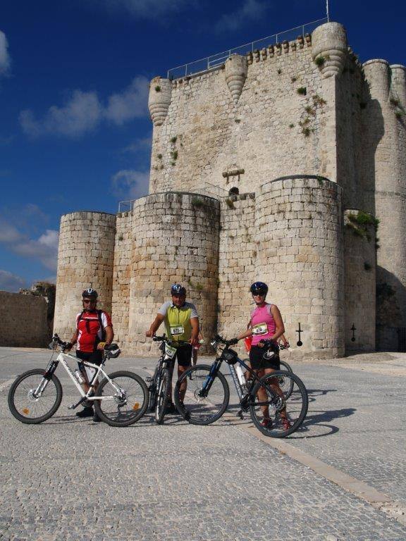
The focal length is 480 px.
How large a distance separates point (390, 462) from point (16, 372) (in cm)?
861

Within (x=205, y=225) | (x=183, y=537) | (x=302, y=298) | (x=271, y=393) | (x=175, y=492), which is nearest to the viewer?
(x=183, y=537)

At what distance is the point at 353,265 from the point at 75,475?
16.6m

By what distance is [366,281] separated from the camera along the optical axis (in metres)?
18.8

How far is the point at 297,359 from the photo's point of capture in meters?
15.9

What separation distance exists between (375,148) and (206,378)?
2323 centimetres

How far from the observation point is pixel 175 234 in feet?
61.8

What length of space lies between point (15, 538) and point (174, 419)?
11.5ft

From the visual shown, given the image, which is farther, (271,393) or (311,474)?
(271,393)

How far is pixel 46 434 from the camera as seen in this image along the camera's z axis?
504cm

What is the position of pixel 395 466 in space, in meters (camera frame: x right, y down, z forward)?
(1.60, 1.64, 4.02)

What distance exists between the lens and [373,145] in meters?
25.7

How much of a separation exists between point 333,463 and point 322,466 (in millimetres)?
198

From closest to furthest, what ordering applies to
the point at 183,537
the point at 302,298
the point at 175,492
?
the point at 183,537, the point at 175,492, the point at 302,298

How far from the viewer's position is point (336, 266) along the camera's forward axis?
1659cm

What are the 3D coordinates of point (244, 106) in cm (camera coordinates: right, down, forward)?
(225, -897, 2630)

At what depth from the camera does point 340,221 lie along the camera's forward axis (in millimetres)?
17141

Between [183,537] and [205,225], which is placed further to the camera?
[205,225]

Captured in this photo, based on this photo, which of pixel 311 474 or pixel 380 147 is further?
pixel 380 147

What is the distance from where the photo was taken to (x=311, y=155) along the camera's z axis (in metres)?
23.0

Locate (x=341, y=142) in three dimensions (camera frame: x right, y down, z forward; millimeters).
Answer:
(6529, -6030, 22750)

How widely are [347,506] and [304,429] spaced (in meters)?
2.41

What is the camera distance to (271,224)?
670 inches
